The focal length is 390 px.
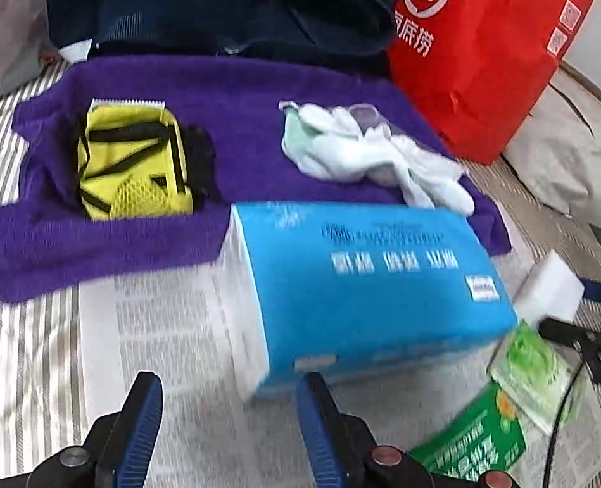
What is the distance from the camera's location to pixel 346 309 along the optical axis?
16.6cm

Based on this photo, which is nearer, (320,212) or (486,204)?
(320,212)

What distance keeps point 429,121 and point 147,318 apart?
0.341 metres

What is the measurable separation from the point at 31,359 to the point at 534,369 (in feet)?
1.002

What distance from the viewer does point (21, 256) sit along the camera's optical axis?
0.167 metres

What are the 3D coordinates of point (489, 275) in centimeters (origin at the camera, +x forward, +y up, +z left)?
(21.1, -1.5, -11.3)

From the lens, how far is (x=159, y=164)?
0.790 feet

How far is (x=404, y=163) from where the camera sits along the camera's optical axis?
257 millimetres

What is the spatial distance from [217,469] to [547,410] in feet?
0.710

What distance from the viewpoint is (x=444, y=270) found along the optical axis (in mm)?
198

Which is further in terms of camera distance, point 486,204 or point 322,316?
point 486,204

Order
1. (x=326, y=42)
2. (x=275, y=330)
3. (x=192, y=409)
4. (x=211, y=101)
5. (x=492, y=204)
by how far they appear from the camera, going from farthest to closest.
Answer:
(x=326, y=42) → (x=211, y=101) → (x=492, y=204) → (x=192, y=409) → (x=275, y=330)

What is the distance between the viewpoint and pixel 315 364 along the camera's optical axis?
153 millimetres

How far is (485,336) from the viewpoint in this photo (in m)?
0.192

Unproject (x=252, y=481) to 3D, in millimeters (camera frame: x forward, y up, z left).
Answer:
(158, -111, 19)

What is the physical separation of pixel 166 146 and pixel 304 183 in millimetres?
104

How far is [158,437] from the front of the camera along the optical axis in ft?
0.518

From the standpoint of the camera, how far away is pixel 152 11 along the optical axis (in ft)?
1.044

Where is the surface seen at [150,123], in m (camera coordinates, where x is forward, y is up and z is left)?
(0.253, 0.089, 0.103)

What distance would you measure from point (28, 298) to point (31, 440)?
0.082 m

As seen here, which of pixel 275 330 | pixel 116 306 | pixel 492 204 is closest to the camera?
pixel 275 330

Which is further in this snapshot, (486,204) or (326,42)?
(326,42)

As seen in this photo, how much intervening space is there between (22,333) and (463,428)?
25.8cm
